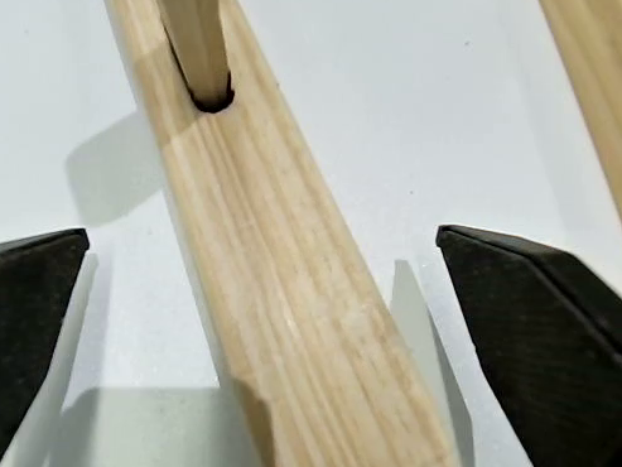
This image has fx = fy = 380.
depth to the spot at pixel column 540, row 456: 0.068 m.
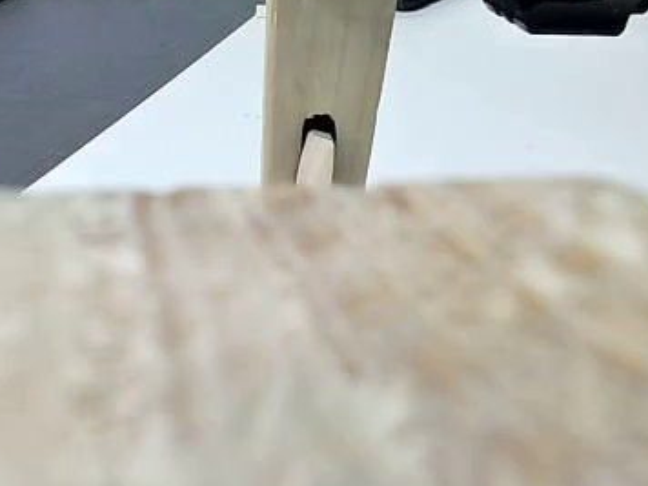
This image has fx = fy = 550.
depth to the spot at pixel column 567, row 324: 0.064 m.
